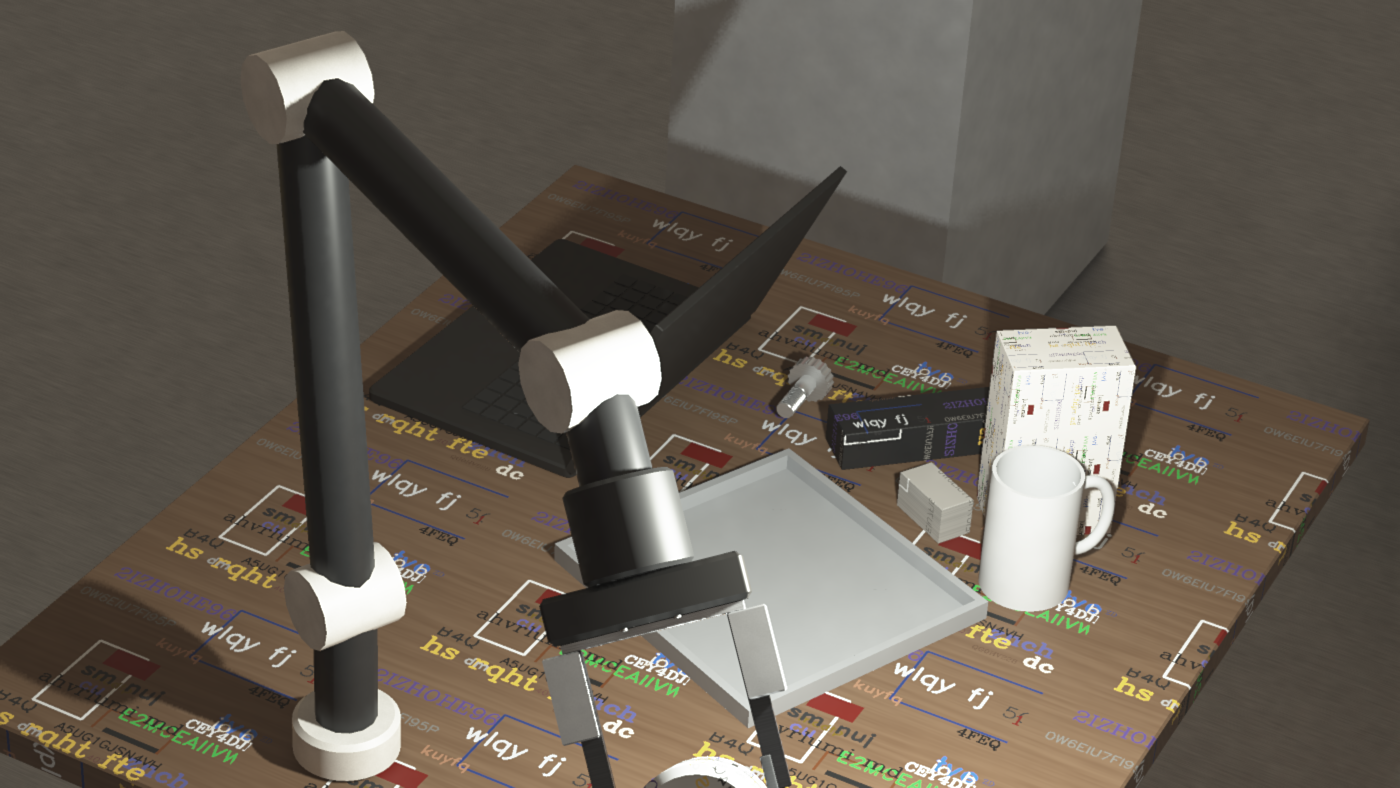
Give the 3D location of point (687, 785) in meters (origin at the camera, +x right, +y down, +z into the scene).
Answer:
(-0.007, 0.234, 1.942)

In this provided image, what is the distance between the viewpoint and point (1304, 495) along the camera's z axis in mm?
2764

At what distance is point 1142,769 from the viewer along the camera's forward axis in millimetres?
2479

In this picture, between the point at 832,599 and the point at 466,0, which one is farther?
the point at 466,0

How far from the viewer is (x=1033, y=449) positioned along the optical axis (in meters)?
2.608

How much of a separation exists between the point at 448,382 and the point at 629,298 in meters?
0.213

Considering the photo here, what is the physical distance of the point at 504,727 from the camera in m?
2.459

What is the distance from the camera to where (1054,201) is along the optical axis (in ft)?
13.587

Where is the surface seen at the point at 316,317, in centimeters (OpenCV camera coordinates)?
(-26.1, -5.2, 221.0)

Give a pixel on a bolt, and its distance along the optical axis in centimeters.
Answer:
(805,385), 281.7 centimeters

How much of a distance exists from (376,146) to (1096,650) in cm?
79.5

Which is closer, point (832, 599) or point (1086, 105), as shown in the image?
point (832, 599)

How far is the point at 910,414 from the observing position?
276.9cm

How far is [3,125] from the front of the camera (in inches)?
178.41

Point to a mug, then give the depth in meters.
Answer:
(1036, 526), 2.564 meters

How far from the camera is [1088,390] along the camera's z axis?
261.6cm

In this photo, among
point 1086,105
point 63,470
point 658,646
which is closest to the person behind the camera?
point 658,646

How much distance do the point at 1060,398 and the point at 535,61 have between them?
7.439ft

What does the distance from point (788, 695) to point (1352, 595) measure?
1480mm
